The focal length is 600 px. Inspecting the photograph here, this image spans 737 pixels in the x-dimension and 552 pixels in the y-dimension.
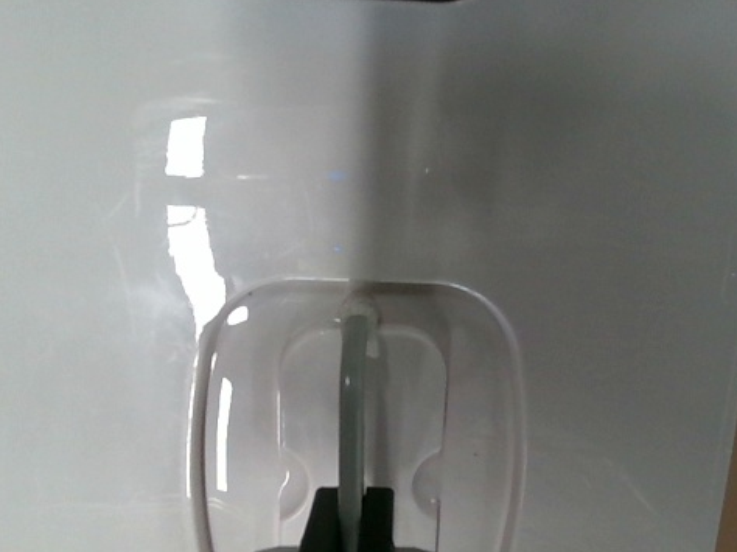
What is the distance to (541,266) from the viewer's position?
17.9 centimetres

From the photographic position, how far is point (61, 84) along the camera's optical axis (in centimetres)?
16.3

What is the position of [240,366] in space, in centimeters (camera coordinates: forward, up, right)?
(17.8, -2.7, -3.8)

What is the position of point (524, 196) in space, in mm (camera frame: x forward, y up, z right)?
(175, 23, 46)

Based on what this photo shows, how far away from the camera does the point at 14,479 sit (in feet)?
0.605

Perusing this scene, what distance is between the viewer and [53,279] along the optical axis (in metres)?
0.171

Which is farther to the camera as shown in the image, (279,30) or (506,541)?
(506,541)

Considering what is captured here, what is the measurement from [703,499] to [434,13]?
18.2 centimetres

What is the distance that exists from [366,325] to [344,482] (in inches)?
1.66

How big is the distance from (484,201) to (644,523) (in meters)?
0.126

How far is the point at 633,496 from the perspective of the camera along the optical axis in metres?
0.197

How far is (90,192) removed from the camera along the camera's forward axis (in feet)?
0.549

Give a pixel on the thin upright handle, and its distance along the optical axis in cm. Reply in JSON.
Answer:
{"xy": [361, 384], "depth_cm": 15.9}

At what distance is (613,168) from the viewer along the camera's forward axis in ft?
0.582

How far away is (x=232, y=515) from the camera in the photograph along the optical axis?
18.4 cm

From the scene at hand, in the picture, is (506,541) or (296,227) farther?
(506,541)
